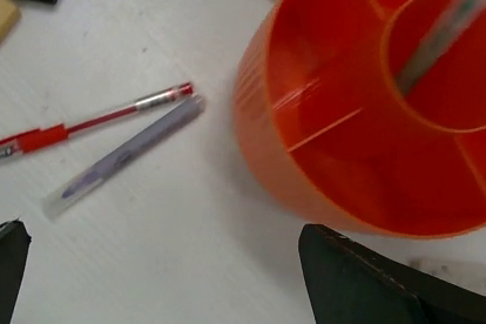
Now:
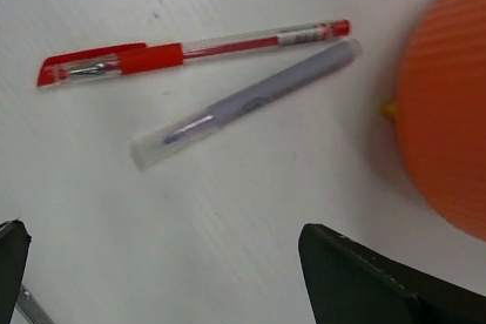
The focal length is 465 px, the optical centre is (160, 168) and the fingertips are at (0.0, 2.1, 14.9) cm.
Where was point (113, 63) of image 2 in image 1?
[16, 146]
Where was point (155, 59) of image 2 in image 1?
[45, 138]
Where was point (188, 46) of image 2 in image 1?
[69, 124]
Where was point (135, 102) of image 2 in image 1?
[39, 171]
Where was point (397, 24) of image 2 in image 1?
[231, 75]
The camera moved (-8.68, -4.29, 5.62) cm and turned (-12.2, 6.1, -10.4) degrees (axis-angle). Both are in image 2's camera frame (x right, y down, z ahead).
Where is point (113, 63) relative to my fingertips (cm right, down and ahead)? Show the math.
Same point in image 1: (16, 146)
Lens distortion: small
Corrected for the turn = (16, 146) rotated by (12.2, -6.1, 10.4) degrees = (-31, 9)
Shift in x = -31 - 113 = -144 px
Pixels from centre = -31 - 160 = -191 px
Depth = (focal length × move right - pixels from centre × move ahead) / shift = (465 × (-8.68) - (-191) × 5.62) / (-144) = (-4036.2 - (-1073.42)) / (-144) = -2962.78 / (-144) = 20.6 cm
Right of the camera = (x - centre x) × depth / focal length = (113 - 160) × 20.6 / 465 = -2.1 cm
Down from the camera = (y - centre y) × depth / focal length = (63 - 168) × 20.6 / 465 = -4.7 cm
Offset = (right, down, depth) - fingertips = (-2.1, -4.7, 20.6) - (0.0, 2.1, 14.9) = (-2.1, -6.8, 5.7) cm
Between the fingers? no
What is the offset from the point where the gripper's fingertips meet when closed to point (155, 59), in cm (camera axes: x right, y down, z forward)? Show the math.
Same point in image 1: (45, 138)
Lens distortion: small
Corrected for the turn = (45, 138) rotated by (12.2, -6.1, 10.4) degrees = (2, 6)
Shift in x = 2 - 155 = -153 px
Pixels from centre = 2 - 160 = -158 px
Depth = (focal length × move right - pixels from centre × move ahead) / shift = (465 × (-8.68) - (-158) × 5.62) / (-153) = (-4036.2 - (-887.96)) / (-153) = -3148.24 / (-153) = 20.6 cm
Right of the camera = (x - centre x) × depth / focal length = (155 - 160) × 20.6 / 465 = -0.2 cm
Down from the camera = (y - centre y) × depth / focal length = (59 - 168) × 20.6 / 465 = -4.8 cm
Offset = (right, down, depth) - fingertips = (-0.2, -4.8, 20.6) - (0.0, 2.1, 14.9) = (-0.2, -6.9, 5.7) cm
Between the fingers? no
